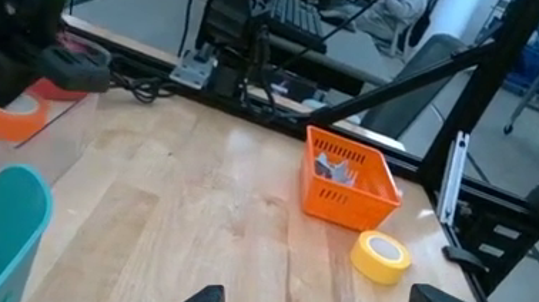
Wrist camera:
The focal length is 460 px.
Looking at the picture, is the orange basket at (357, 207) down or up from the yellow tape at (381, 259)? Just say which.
up
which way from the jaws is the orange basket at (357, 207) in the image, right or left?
right
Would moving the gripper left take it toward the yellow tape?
No.
